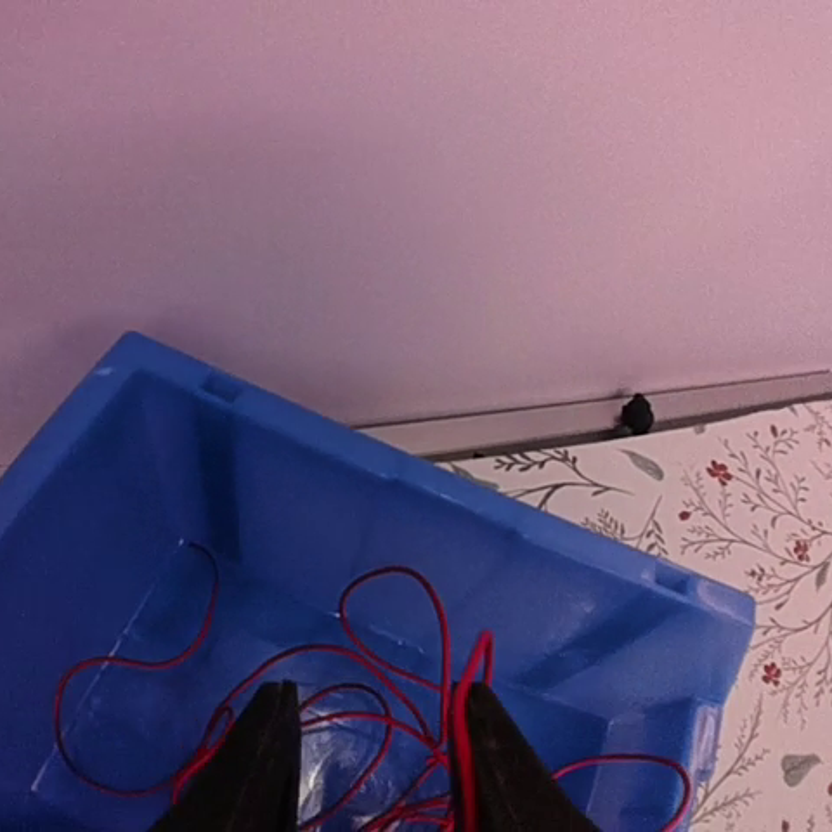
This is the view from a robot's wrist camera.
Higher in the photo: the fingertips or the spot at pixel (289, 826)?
the fingertips
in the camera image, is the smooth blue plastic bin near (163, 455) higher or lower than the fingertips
higher
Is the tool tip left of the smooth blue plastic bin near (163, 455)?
no
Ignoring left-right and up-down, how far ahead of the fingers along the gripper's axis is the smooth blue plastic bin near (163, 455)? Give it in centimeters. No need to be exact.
10 cm
